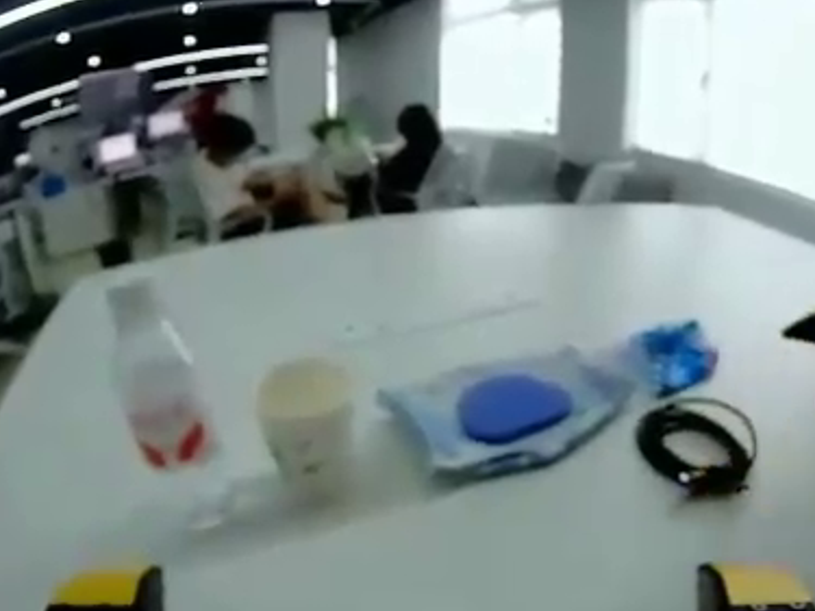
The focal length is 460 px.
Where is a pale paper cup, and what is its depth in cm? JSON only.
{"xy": [307, 418], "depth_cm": 27.1}
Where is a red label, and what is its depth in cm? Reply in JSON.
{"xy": [172, 440], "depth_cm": 23.8}
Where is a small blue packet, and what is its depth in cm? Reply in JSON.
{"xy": [674, 351], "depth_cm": 46.6}
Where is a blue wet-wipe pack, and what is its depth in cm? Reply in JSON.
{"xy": [513, 407], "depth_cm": 39.2}
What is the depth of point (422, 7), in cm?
379.8
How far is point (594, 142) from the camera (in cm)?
267.9
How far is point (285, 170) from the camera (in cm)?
274.3
